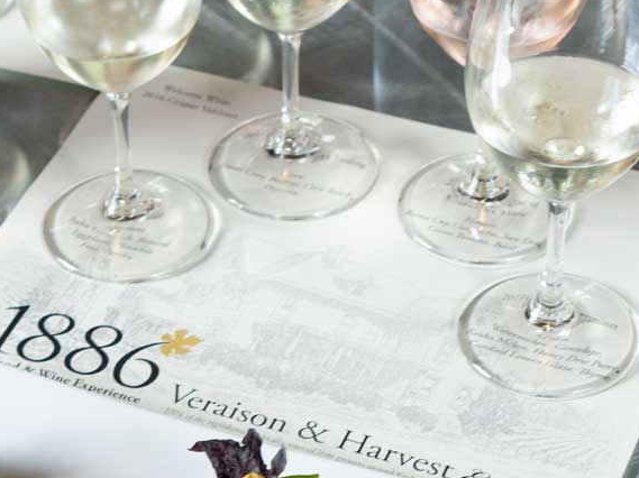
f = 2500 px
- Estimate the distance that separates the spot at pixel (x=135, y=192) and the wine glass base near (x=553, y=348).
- roughly 19 centimeters
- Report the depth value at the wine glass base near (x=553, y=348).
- roughly 96 centimeters
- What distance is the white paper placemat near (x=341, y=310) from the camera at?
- roughly 98 centimeters
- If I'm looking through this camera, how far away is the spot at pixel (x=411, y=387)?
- roughly 95 centimeters
